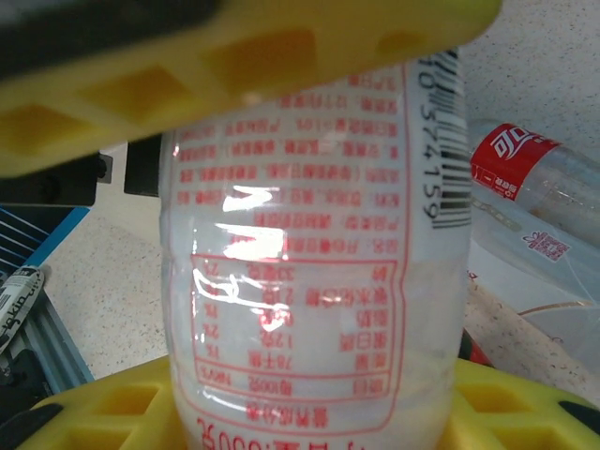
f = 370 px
In the actual world, the printed bottle at (300,281) is how far from the spot at pixel (489,90)?
Options: 85.0 centimeters | 43.0 centimeters

43.0 centimeters

By what amount is the spot at pixel (51,292) deeper than the printed bottle at (300,281)?
Options: 14.8 centimeters | 88.4 centimeters | 26.8 centimeters | 48.7 centimeters

48.7 centimeters

Measure how far the spot at pixel (75,247) and the spot at pixel (553,161) are from each other.
Options: 103.4 centimeters | 63.1 centimeters

63.1 centimeters

What depth would a depth sensor at the camera report for the spot at pixel (75,247)?
Options: 57.8 centimeters | 41.2 centimeters

57.8 centimeters

